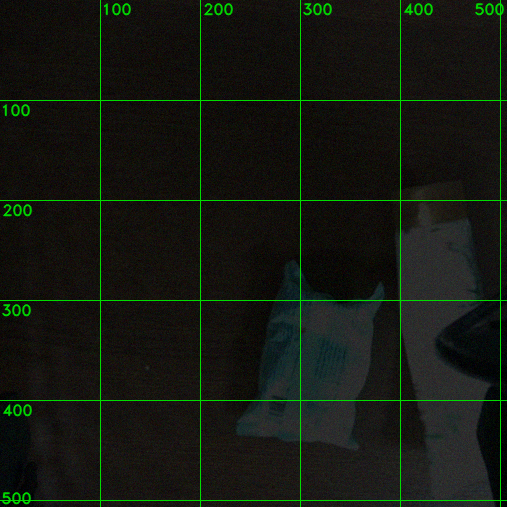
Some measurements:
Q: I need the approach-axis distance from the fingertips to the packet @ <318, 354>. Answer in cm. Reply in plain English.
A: Around 17.8 cm forward.
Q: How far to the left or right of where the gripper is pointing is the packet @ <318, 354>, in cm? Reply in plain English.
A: Just about 4.2 cm to the right.
